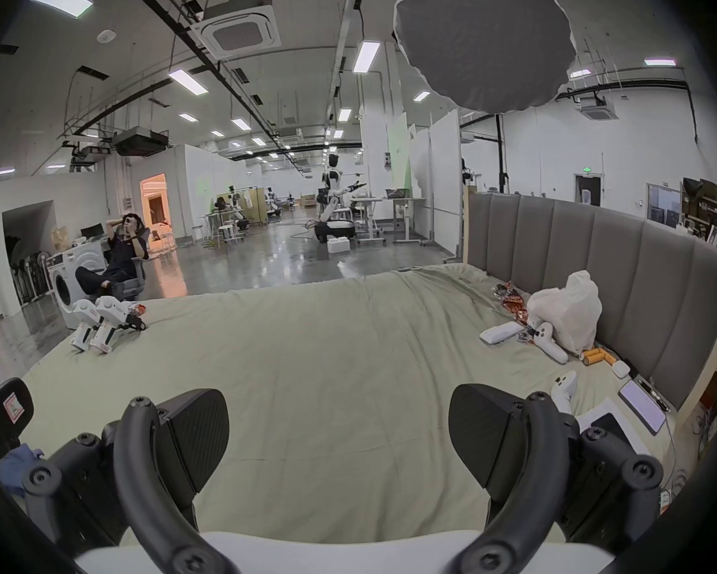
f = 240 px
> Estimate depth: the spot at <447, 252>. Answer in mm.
Estimated at 3077mm.
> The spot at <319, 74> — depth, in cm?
457.4cm from the camera.
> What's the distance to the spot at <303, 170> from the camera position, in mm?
I'd estimate 6199mm.
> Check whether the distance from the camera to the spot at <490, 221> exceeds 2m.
no
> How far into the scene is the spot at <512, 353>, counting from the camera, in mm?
Approximately 499mm.
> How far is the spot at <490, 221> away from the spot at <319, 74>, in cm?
The distance is about 663.8cm.
